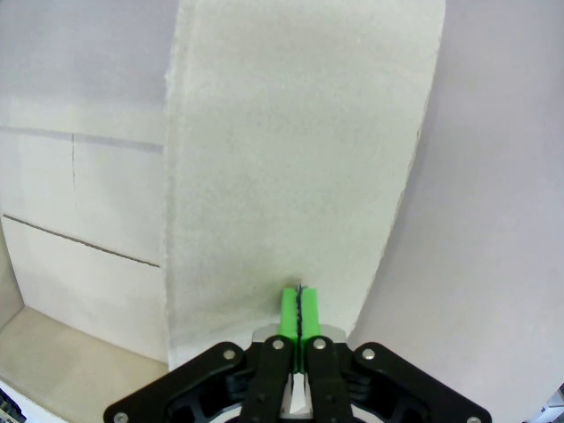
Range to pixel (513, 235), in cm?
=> 19.8 centimetres
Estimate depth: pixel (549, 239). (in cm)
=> 19.6 centimetres
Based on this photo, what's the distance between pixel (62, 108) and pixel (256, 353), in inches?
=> 8.6 inches
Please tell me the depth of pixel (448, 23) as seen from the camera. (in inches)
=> 6.0 inches
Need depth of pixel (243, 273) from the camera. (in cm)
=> 13.4 centimetres
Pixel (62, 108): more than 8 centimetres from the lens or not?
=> yes
